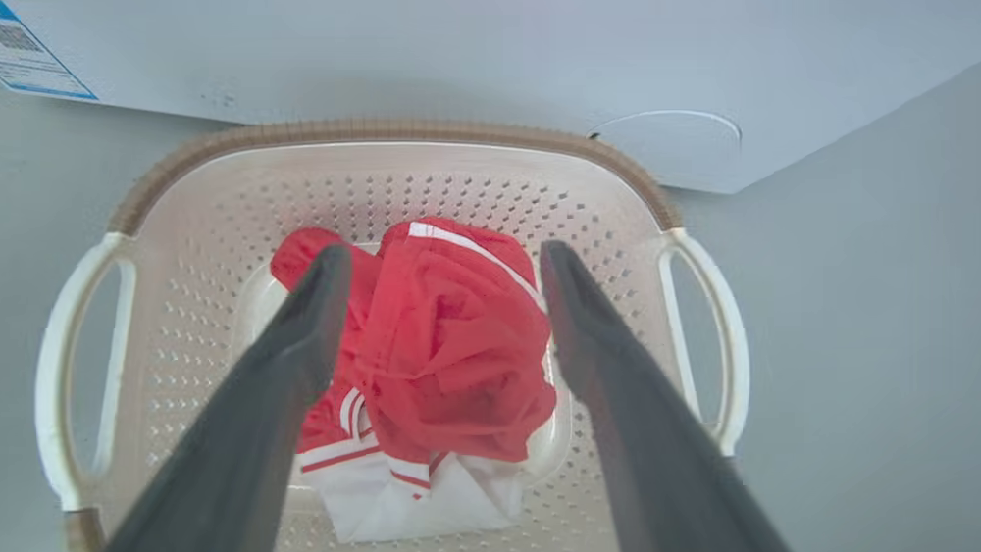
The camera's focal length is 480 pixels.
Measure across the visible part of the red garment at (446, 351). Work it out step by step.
True span ≈ 16.8 cm
Endpoints: (411, 482), (479, 229)
Span in pixels = √((479 − 411)² + (482 − 229)²) = 262 px
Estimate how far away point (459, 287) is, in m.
0.275
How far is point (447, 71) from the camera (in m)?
0.287
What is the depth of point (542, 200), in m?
0.313
